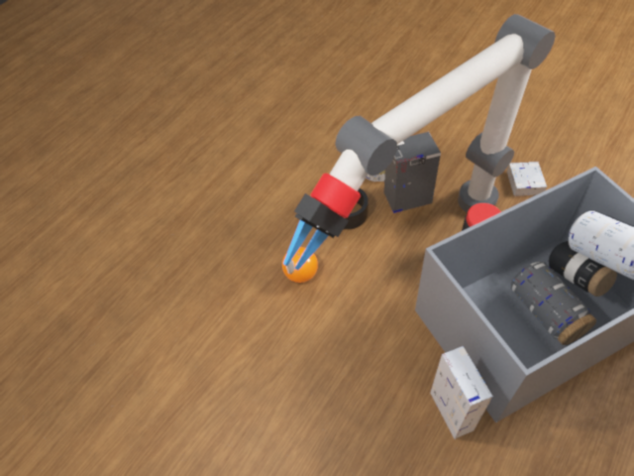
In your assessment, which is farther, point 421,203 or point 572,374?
point 421,203

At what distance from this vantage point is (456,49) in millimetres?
1620

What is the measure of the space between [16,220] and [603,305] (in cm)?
133.4

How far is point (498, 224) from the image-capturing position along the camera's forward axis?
1.00 metres

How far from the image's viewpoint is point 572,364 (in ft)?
3.01

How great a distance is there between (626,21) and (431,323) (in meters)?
1.23

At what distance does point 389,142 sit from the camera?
2.750ft

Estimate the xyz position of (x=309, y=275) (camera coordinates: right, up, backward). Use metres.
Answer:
(-0.015, -0.077, -1.140)

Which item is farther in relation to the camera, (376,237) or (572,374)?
(376,237)

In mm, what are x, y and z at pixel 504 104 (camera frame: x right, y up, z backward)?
(349, 248, -1021)

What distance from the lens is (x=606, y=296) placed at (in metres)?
1.11

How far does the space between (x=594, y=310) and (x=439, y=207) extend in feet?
1.28

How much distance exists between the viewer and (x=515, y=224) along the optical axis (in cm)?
103.4

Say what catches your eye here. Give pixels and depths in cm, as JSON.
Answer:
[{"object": "box", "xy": [412, 173], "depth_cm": 117.6}, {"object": "jar", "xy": [581, 270], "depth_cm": 101.3}]

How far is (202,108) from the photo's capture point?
1530 millimetres

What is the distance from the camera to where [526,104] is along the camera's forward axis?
1.46 meters

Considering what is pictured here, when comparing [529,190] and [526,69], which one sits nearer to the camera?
[526,69]

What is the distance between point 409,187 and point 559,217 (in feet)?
1.02
